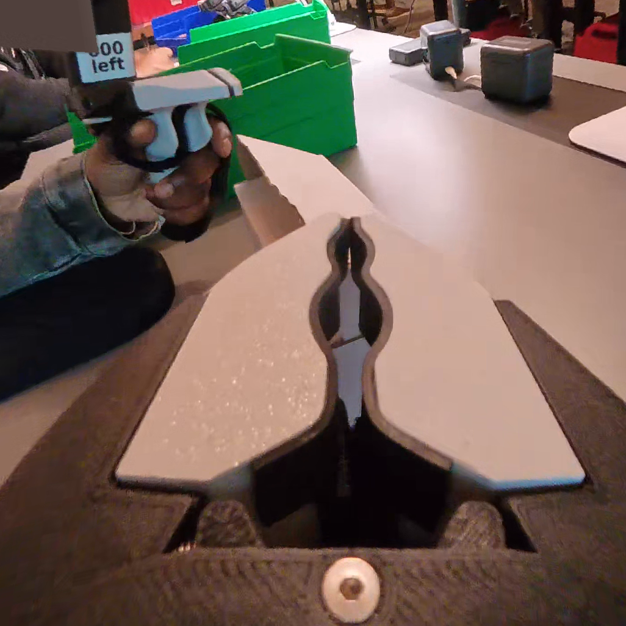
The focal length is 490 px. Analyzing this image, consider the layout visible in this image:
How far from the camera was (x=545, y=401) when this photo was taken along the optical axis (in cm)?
7.5

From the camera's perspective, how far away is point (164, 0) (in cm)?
179.9

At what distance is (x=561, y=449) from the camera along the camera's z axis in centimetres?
6.9

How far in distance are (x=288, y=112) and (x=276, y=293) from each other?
0.429 m

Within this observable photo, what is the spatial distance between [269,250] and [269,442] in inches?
1.96

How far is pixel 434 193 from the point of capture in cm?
42.1

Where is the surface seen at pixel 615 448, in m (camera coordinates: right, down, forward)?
(0.043, 0.019, 0.068)

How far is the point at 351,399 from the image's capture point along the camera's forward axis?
277 mm

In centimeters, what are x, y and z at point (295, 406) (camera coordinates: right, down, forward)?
(-0.2, 1.4, 7.7)

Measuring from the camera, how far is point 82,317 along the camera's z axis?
0.372m

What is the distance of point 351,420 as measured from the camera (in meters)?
0.268

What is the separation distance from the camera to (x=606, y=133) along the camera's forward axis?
41.5cm

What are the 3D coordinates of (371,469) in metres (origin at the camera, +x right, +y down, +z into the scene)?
(0.029, 0.072, 0.243)

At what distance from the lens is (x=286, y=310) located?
9.4 cm
